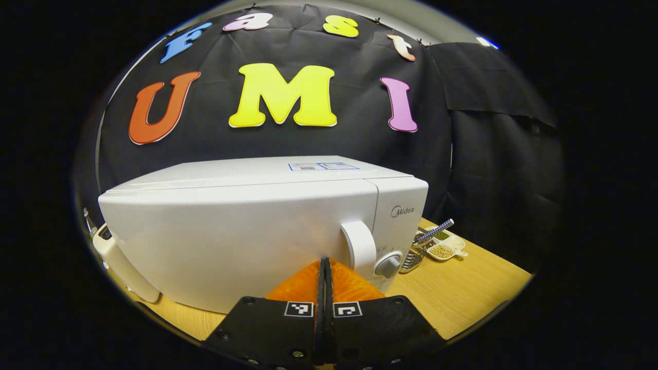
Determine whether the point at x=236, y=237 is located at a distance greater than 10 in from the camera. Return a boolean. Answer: False
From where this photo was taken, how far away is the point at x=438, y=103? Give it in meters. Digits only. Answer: 0.610
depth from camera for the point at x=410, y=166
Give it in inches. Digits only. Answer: 24.7
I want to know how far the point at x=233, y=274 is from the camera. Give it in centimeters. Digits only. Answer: 10.5
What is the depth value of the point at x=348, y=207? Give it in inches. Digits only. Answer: 4.7
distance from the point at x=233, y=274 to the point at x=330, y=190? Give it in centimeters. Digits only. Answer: 11.7
